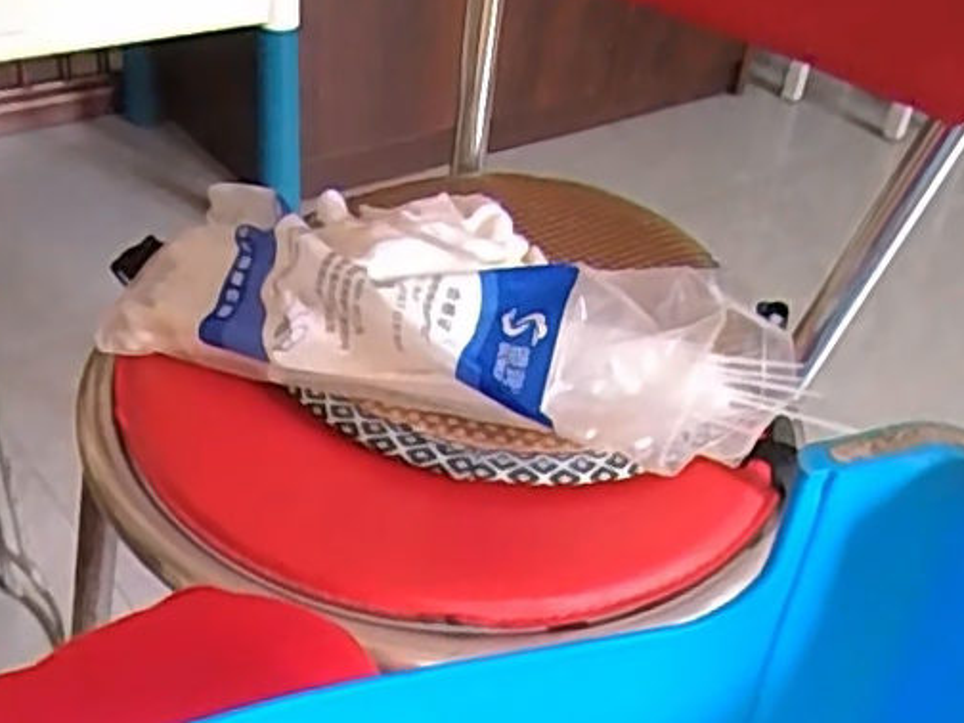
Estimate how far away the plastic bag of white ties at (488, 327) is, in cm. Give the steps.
Endpoints: (156, 247), (797, 397)
Physical span: about 34.5 cm
Span in the image = sqrt((797 - 156)^2 + (397 - 247)^2) = 658 px
Focal length: about 1110 px
Distance from the camera = focal length * physical span / span in the image = 1110 * 34.5 / 658 = 58.2 cm
